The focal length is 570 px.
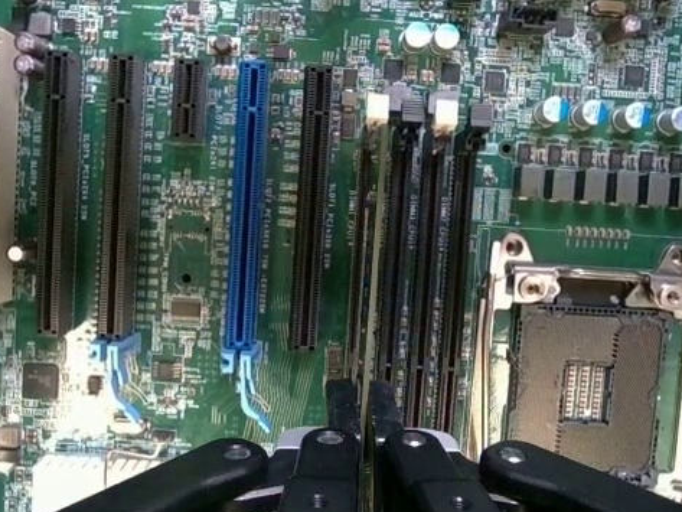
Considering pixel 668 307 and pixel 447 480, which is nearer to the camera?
pixel 447 480

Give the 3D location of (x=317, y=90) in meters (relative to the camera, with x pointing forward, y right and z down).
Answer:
(0.177, -0.007, -0.052)

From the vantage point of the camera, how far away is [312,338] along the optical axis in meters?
0.182

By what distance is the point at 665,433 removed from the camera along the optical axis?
19.8 cm

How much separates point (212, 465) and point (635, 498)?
6.9cm

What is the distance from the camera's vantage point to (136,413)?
0.172m

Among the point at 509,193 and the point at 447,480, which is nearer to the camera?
the point at 447,480

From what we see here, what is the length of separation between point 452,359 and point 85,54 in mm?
155

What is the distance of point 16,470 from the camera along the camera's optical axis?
0.186 m

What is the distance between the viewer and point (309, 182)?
0.588 feet

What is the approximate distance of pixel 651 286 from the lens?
18.9 cm

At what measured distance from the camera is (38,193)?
17.7 cm

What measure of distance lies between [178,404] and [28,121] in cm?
10.5

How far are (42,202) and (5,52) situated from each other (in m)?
0.046

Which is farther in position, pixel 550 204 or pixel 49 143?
pixel 550 204

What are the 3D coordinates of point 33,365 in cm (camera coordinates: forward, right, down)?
(18.3, -10.1, 3.6)

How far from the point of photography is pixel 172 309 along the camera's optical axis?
185mm
